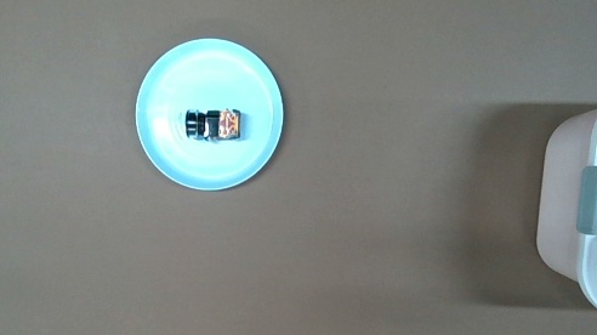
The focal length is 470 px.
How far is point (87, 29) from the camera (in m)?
0.598
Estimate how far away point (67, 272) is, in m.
0.642
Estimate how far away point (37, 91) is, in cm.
61.2
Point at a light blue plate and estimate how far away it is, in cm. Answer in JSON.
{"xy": [205, 73], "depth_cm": 58.9}
